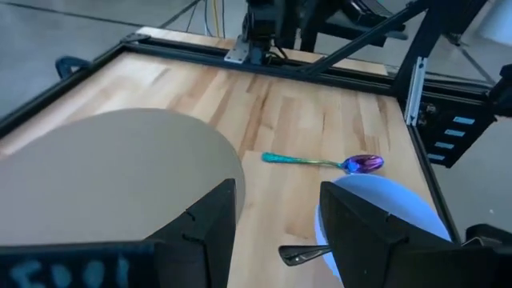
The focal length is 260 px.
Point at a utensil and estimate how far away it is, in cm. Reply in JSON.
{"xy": [360, 163], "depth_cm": 43.3}
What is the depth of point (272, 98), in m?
0.589
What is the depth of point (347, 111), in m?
0.579
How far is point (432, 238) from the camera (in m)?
0.063
